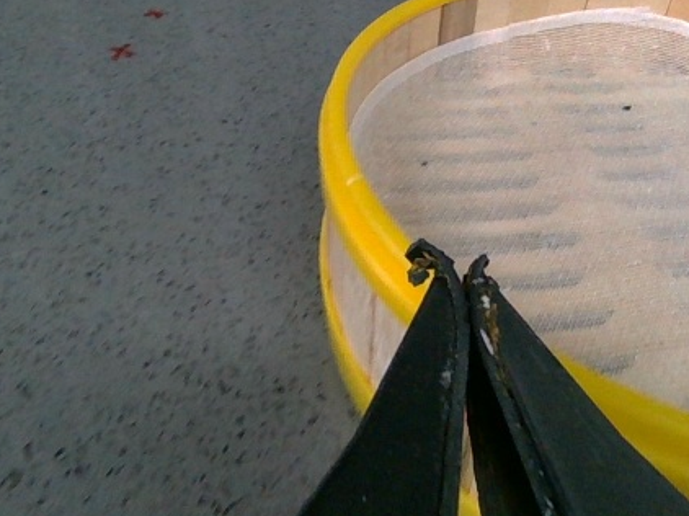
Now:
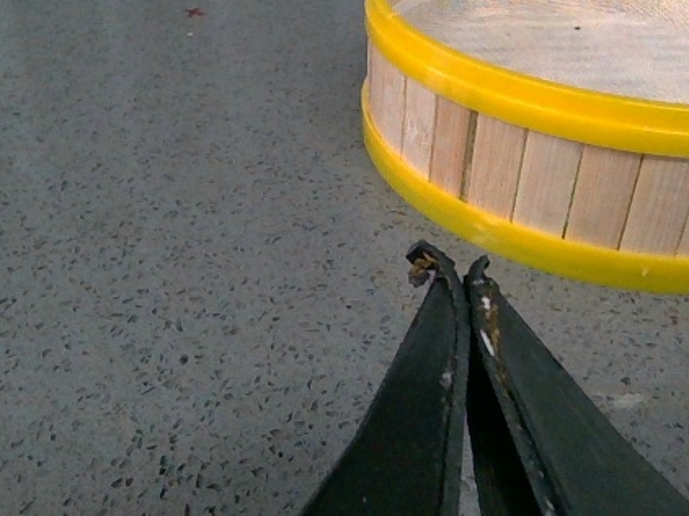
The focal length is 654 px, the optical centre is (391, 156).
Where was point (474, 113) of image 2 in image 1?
hidden
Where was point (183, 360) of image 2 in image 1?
out of view
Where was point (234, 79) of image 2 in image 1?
[153, 174]
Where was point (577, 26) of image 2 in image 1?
[626, 104]
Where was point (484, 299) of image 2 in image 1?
on the gripper
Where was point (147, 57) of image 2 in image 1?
[43, 134]
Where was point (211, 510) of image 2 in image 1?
out of view
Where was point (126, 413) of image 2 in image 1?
out of view
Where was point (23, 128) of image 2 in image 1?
out of view
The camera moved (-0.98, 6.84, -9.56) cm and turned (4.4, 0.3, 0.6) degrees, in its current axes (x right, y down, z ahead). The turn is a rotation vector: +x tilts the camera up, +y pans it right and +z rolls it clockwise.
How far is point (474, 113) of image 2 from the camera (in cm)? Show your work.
Same point in image 1: hidden, so can't triangulate
Depth ≈ 21.1 cm
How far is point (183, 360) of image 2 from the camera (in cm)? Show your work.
Same point in image 1: out of view, so can't triangulate
Depth ≈ 18.2 cm
